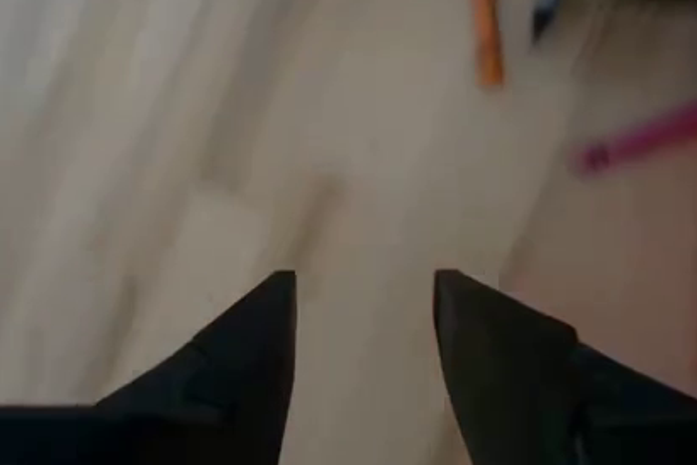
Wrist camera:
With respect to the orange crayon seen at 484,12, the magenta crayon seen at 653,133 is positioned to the right in the frame.
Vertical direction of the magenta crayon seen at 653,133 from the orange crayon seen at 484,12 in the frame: down
